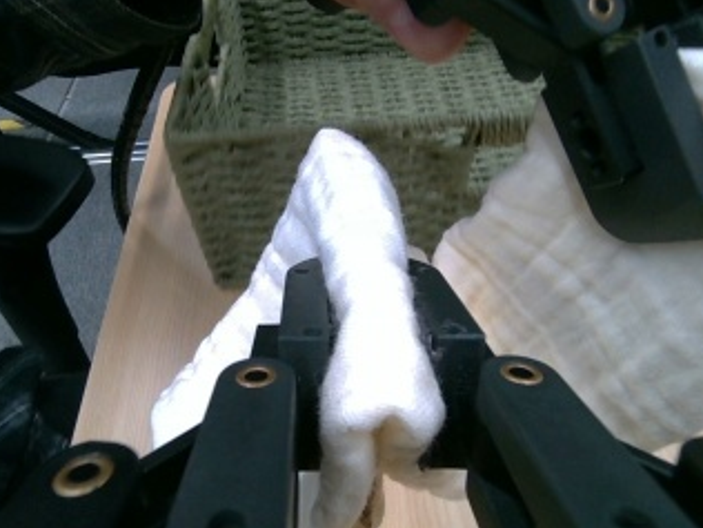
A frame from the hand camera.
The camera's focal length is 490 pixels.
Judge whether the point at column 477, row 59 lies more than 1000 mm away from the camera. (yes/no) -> No
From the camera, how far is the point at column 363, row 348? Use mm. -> 73 mm
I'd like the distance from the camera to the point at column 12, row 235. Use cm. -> 30.5 cm
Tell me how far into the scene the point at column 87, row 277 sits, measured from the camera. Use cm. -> 109.9 cm
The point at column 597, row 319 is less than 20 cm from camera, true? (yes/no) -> Yes
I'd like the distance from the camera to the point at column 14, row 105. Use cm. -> 126.4 cm
